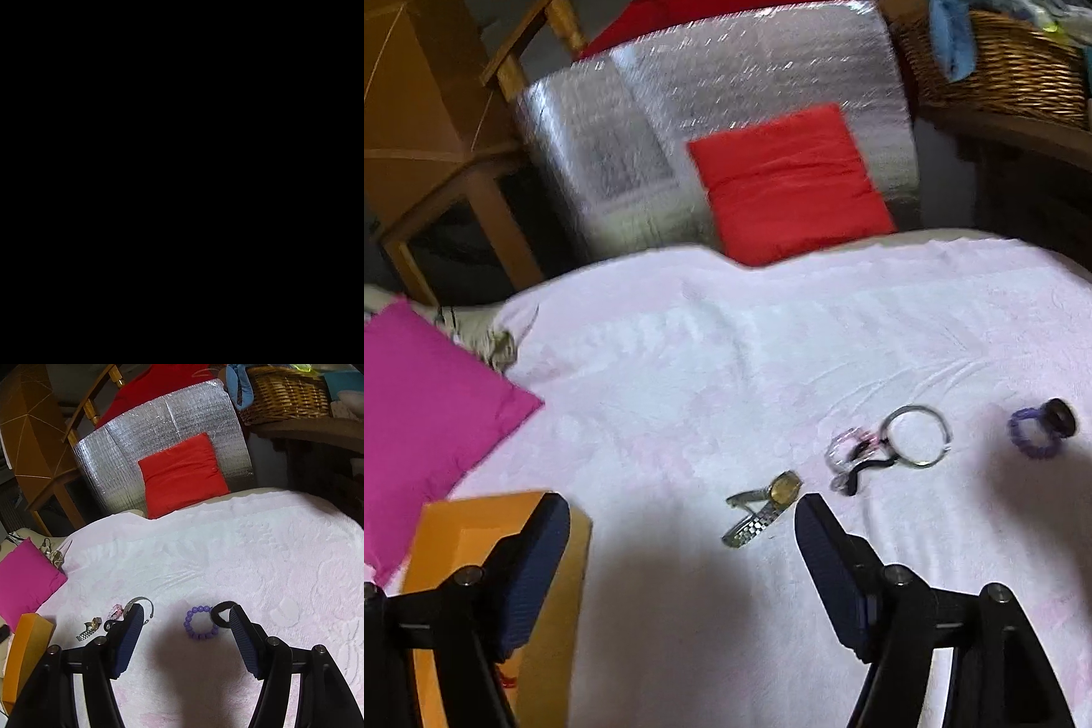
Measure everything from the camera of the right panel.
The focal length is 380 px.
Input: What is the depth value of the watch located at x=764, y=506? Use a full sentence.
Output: From the lens, the watch located at x=764, y=506 is about 30.2 cm away.
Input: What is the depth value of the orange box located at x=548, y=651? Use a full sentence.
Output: From the lens, the orange box located at x=548, y=651 is about 19.5 cm away.
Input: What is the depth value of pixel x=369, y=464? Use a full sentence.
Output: From the lens, pixel x=369, y=464 is about 32.6 cm away.
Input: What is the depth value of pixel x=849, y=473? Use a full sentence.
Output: From the lens, pixel x=849, y=473 is about 29.9 cm away.
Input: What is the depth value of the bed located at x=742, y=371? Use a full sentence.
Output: From the lens, the bed located at x=742, y=371 is about 45.1 cm away.
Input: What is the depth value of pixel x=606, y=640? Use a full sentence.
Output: From the lens, pixel x=606, y=640 is about 22.6 cm away.
